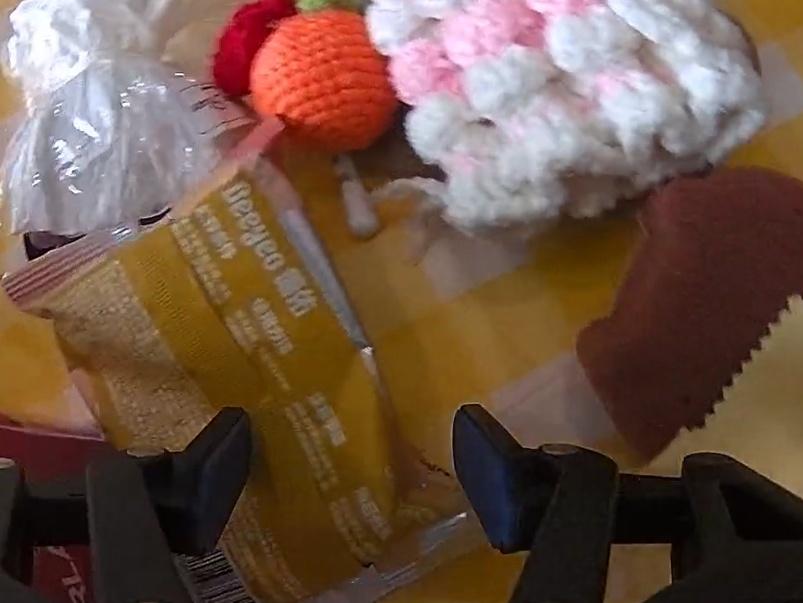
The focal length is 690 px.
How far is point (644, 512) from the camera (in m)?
0.09
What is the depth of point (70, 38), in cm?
18.5
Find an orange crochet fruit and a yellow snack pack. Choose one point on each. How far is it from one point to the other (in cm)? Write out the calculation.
Orange crochet fruit: pixel (319, 75), depth ≈ 16.8 cm
Yellow snack pack: pixel (222, 306), depth ≈ 15.2 cm
Offset across the image ≈ 6.0 cm
Depth offset = 16.8 - 15.2 = 1.6 cm
Straight-line distance = √(offset across the image² + depth offset²) = √(6.0² + 1.6²) = 6.2 cm
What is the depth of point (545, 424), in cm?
18.0
